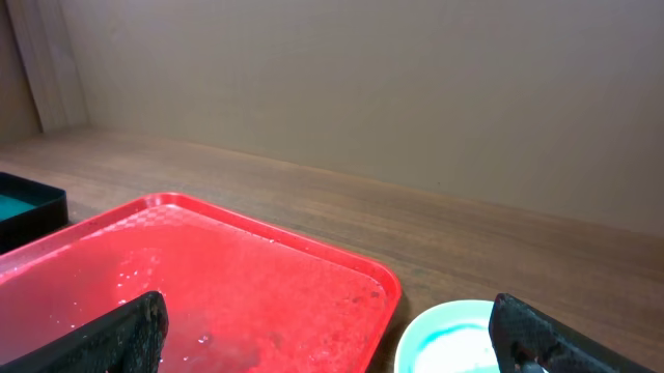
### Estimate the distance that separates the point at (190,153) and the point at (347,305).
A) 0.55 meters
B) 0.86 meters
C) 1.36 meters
A

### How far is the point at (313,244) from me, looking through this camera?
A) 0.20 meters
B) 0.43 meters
B

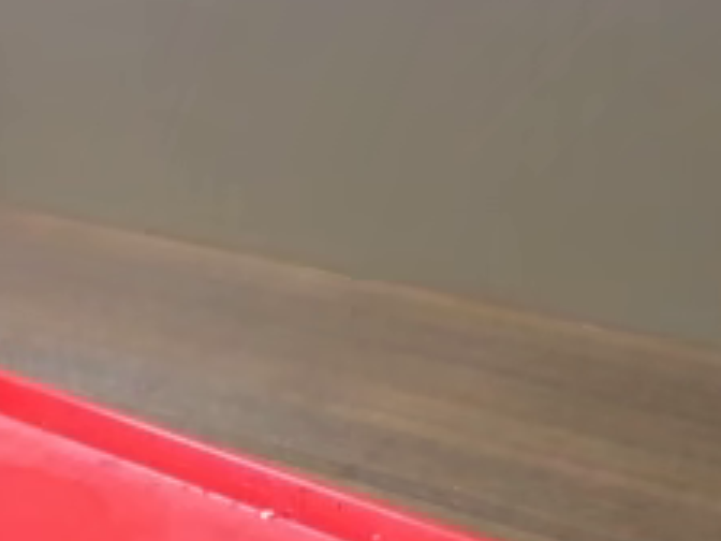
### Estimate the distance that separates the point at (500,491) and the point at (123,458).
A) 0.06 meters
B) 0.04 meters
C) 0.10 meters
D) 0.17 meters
D

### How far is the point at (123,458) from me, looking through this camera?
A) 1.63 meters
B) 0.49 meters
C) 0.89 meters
B

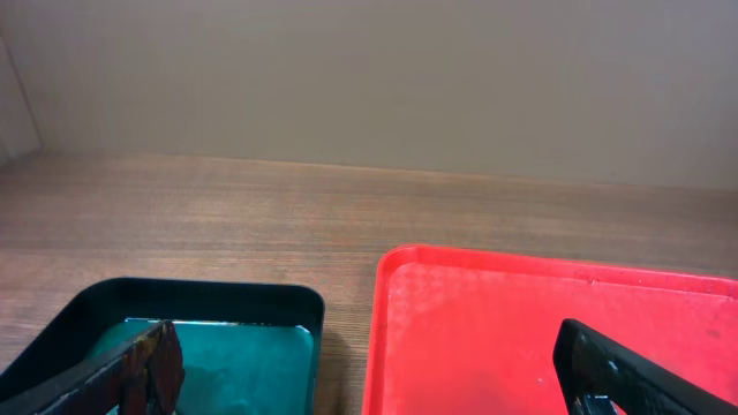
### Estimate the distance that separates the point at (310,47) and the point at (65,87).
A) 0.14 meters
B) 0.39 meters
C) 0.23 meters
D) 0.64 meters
B

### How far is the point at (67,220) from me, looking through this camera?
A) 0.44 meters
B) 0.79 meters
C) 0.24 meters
A

